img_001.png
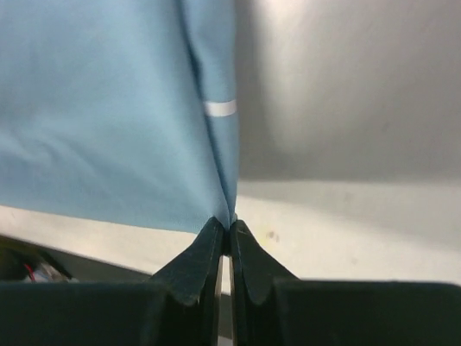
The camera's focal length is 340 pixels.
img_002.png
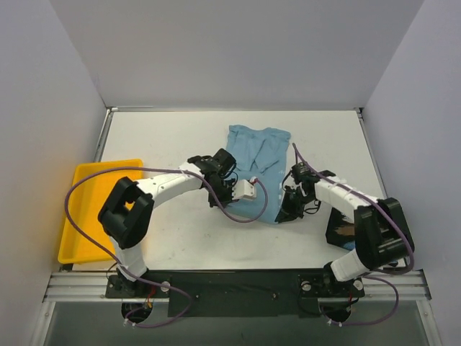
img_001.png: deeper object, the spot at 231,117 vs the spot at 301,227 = spot at 301,227
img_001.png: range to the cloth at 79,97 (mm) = 155
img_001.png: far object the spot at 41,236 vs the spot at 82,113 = spot at 41,236
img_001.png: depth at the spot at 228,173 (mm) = 133
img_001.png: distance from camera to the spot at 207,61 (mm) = 111
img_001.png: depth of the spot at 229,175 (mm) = 134
